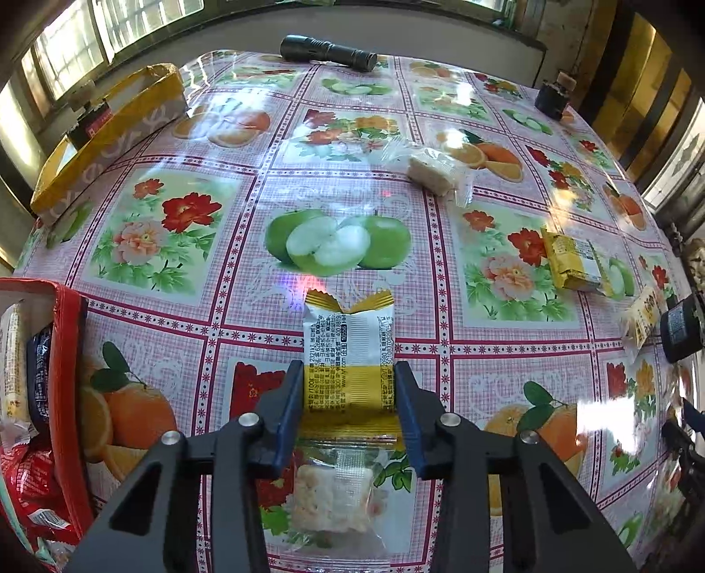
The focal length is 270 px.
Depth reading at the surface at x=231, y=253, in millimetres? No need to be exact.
149 millimeters
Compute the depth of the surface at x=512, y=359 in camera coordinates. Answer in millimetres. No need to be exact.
129 millimeters
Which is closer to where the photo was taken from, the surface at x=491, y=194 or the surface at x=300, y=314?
the surface at x=300, y=314
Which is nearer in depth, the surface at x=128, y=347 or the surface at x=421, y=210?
the surface at x=128, y=347
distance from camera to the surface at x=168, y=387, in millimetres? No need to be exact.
113 millimeters
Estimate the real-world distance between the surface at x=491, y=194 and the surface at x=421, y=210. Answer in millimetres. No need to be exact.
70 millimeters
